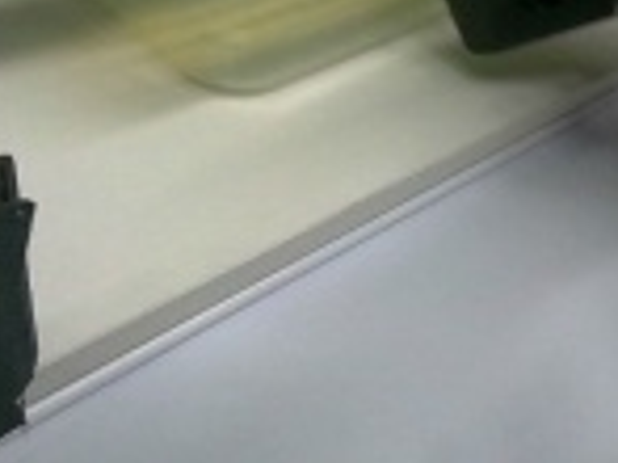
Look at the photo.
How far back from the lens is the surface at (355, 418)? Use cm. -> 17.6
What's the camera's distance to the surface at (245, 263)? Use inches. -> 7.1
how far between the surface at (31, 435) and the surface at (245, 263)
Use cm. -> 4.8
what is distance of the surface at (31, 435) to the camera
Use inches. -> 6.4
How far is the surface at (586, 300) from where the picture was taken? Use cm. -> 20.7
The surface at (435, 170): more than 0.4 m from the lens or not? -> no
